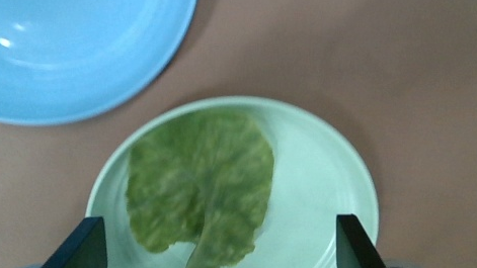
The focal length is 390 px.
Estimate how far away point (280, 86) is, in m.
0.269
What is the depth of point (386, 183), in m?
0.293
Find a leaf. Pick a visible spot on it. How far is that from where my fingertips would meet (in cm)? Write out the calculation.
Where the fingertips would meet: pixel (221, 219), depth ≈ 16.4 cm
Leaf: pixel (201, 167), depth ≈ 26.5 cm
Forward = object depth - fingertip depth = 26.5 - 16.4 = 10.1 cm
Right of the fingertips ≈ -2.1 cm
Down from the fingertips ≈ 0.1 cm
Straight-line distance = sqrt(forward^2 + right^2 + down^2) = sqrt(10.1^2 + (-2.1)^2 + 0.1^2) = 10.3 cm
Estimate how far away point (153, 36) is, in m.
0.240
